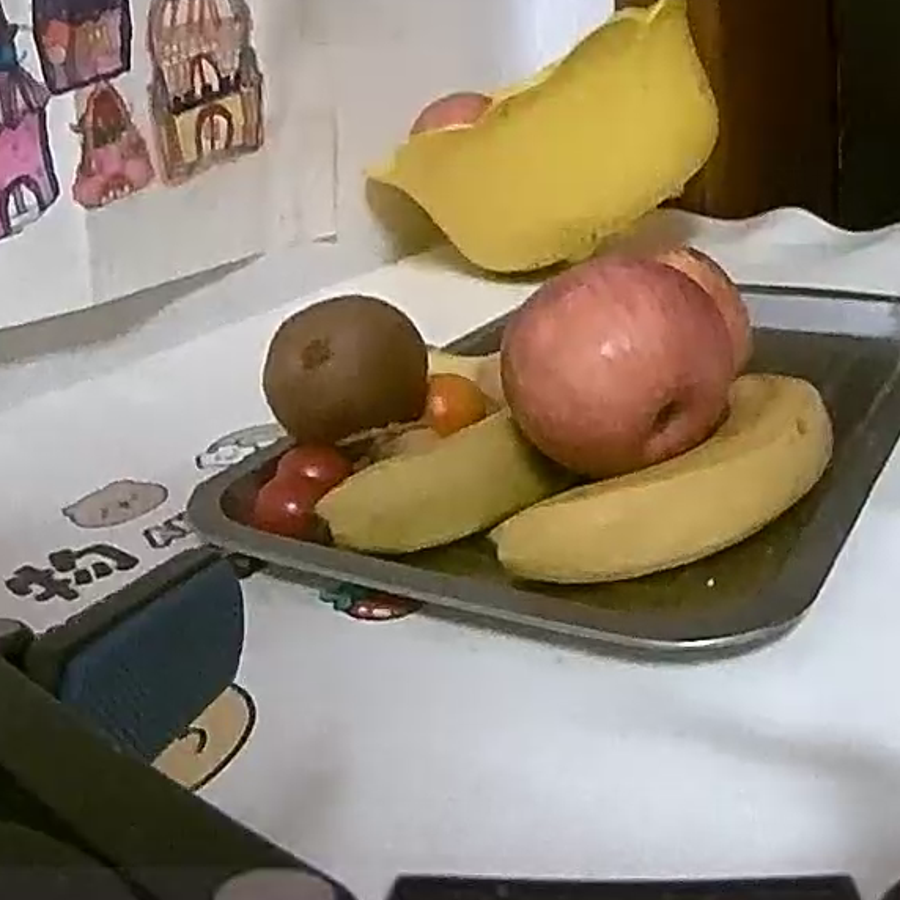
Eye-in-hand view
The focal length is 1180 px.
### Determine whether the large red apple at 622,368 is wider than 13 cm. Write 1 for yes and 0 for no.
0

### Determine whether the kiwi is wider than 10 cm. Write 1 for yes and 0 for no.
0

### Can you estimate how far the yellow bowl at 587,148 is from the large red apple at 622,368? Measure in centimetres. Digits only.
28.4

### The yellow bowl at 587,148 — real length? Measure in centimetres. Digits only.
16.8

